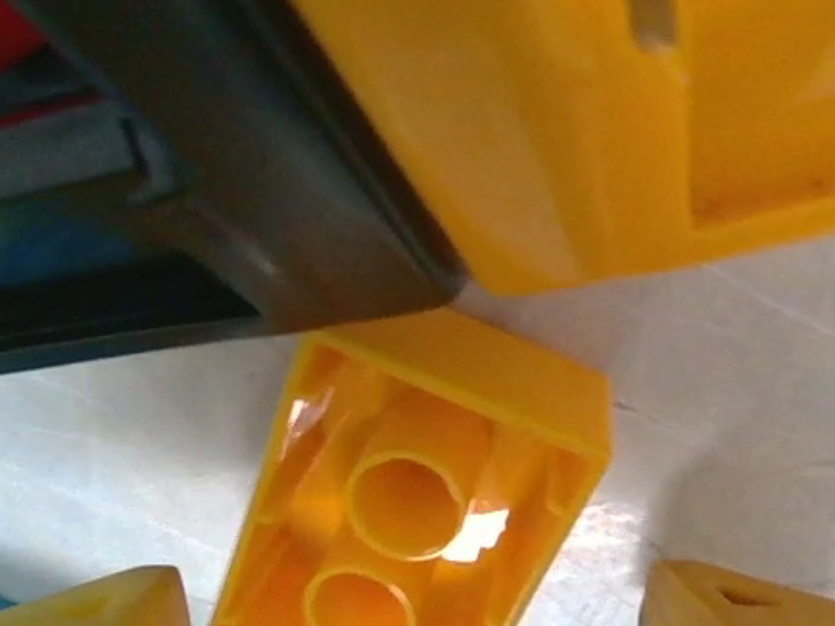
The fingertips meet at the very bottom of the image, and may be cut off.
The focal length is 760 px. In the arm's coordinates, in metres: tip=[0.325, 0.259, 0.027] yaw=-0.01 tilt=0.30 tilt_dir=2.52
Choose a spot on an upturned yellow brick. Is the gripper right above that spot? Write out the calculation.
Upturned yellow brick: at (411, 532)
Where the gripper would land: (412, 605)
Gap right in the image ≈ 0.002 m
Gap up in the image ≈ 0.015 m
Image right, in the arm's axes = (cos(yaw), sin(yaw)) = (cos(-0.01), sin(-0.01)) = (1.000, -0.010)
Image up, in the arm's axes = (-sin(yaw), cos(yaw)) = (0.010, 1.000)
Move = gap right * image right + gap up * image up = 0.002 * (1.000, -0.010) + 0.015 * (0.010, 1.000) = (0.002, 0.015) m
New position = tip + move = (0.325, 0.259) + (0.002, 0.015) = (0.327, 0.274) m
Length of the move = sqrt(0.002^2 + 0.015^2) = 0.015 m
Lined up (within 0.02 m)? 0.015 < 0.02, so yes
